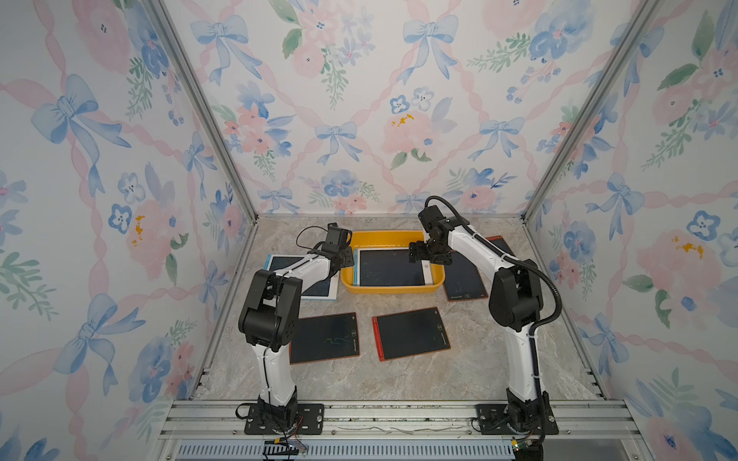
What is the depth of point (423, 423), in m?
0.765
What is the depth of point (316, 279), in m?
0.675
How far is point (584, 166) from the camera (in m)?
0.943
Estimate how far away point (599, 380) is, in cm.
86.7
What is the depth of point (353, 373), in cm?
83.3
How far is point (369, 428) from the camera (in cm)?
74.6
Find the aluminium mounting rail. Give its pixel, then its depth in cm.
(345, 421), 76.9 cm
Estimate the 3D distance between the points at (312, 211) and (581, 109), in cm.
102.7
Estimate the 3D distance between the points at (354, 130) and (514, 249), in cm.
75.6
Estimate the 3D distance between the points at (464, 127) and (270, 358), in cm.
89.9
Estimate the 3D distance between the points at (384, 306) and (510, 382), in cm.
42.4
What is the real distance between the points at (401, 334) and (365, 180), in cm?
59.8
